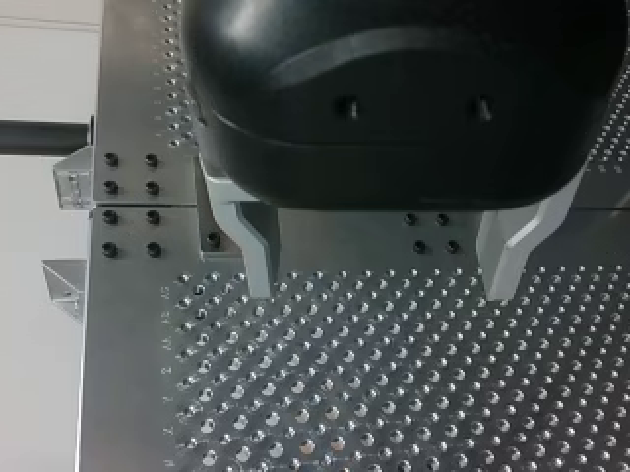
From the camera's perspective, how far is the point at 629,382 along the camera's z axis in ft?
1.49

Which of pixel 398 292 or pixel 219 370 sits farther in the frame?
pixel 398 292

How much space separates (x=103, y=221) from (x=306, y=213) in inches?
6.13

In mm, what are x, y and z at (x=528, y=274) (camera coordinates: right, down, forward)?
(181, 33, 501)

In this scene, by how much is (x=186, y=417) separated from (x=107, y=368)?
0.06 m

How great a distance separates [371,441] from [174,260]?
0.621 ft

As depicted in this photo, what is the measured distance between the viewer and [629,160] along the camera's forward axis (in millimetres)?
636

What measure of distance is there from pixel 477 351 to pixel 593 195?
0.793 ft

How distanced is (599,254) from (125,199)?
0.41m

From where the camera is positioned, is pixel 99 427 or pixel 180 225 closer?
pixel 99 427

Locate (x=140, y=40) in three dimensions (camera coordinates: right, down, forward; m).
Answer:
(-0.167, -0.188, 0.590)

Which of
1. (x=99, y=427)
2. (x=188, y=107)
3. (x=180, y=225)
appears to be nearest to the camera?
(x=99, y=427)

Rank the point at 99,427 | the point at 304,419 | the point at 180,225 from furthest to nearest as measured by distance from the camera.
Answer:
the point at 180,225
the point at 304,419
the point at 99,427

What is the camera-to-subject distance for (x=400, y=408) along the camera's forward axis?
0.40m

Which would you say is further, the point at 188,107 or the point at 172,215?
the point at 188,107

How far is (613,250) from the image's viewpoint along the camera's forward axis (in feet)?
1.78

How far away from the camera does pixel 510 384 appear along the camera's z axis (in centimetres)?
43.1

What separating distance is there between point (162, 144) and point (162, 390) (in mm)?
220

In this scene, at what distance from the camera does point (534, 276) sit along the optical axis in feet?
1.65

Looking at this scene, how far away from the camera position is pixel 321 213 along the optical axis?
49.8cm

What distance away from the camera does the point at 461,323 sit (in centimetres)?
45.7

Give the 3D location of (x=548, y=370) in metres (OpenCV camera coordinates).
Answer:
(0.176, 0.102, 0.445)

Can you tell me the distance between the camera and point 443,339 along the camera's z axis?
44.3cm
